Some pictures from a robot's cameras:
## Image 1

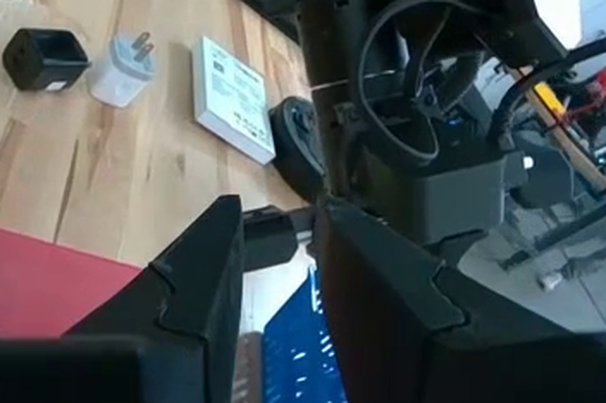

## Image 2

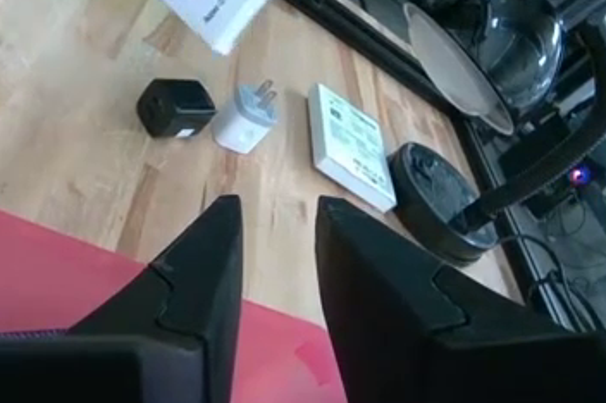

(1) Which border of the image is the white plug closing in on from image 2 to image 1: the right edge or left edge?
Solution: left edge
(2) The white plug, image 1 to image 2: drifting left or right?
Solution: right
